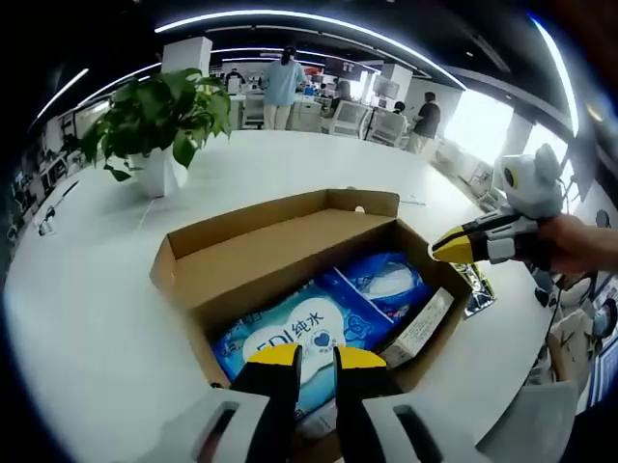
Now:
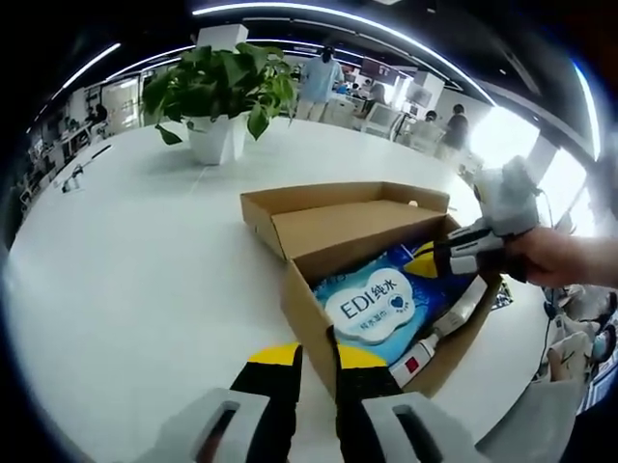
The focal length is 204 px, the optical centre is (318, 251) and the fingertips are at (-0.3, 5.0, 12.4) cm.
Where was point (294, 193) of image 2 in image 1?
[215, 224]
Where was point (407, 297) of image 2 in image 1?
[336, 333]
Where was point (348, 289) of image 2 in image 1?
[266, 328]
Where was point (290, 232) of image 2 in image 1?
[196, 276]
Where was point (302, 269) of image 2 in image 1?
[209, 314]
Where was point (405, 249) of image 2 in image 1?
[338, 272]
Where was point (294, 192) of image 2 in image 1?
[215, 222]
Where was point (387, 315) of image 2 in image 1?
[309, 357]
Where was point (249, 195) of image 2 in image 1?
[171, 235]
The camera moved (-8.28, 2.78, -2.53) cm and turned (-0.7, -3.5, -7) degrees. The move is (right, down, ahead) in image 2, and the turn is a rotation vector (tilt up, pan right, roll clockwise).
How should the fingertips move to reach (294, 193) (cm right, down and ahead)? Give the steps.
In image 1: (215, 224)
Lens distortion: too large to triangulate
Estimated depth ~ 30.5 cm
Right of the camera ~ -3.8 cm
Down from the camera ~ -9.0 cm
Offset = (right, down, depth) - fingertips = (-3.8, -9.0, 30.5) - (-0.3, 5.0, 12.4) = (-3.5, -14.0, 18.1) cm
Between the fingers? no
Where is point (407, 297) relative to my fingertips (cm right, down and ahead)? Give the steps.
In image 1: (336, 333)
Lens distortion: too large to triangulate
Estimated depth ~ 21.3 cm
Right of the camera ~ 10.2 cm
Down from the camera ~ 5.3 cm
Offset = (right, down, depth) - fingertips = (10.2, 5.3, 21.3) - (-0.3, 5.0, 12.4) = (10.5, 0.3, 8.9) cm
Between the fingers? no
